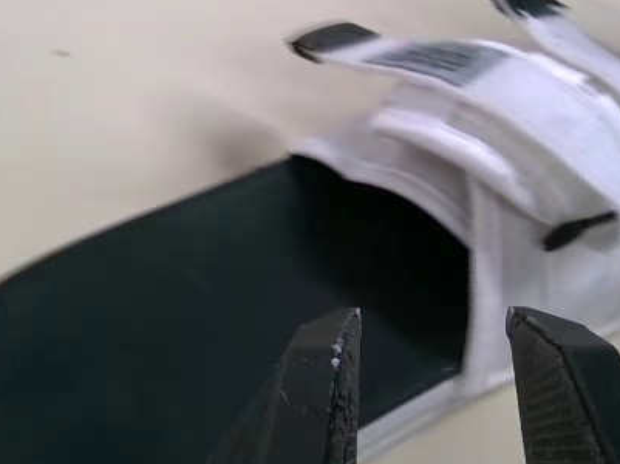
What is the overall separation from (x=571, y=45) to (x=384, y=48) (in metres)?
0.055

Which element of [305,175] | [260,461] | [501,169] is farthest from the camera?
[305,175]

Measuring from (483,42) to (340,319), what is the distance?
104mm

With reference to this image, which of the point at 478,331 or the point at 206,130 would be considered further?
the point at 206,130

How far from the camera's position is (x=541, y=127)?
0.456ft

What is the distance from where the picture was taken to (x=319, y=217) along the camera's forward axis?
0.584 ft

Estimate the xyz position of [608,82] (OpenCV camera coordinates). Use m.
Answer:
(0.081, -0.041, 0.161)

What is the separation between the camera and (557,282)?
0.498ft

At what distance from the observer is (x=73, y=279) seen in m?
0.153

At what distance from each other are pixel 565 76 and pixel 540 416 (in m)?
0.104

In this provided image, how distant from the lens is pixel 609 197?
0.138m

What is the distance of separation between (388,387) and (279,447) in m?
0.084

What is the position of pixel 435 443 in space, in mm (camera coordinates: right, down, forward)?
(30, 51, 142)

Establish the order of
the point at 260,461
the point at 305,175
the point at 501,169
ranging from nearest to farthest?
the point at 260,461 → the point at 501,169 → the point at 305,175

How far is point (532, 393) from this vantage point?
0.273 ft

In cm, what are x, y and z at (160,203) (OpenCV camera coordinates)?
(-4.4, -0.8, 18.7)

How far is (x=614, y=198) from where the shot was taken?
0.140 metres

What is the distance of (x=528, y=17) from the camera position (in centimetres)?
18.4

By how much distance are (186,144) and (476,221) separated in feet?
0.339

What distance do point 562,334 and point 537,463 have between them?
0.019 m

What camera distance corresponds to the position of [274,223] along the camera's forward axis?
0.175 metres

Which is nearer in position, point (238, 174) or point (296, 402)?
point (296, 402)

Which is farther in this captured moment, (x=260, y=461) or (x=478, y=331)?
(x=478, y=331)
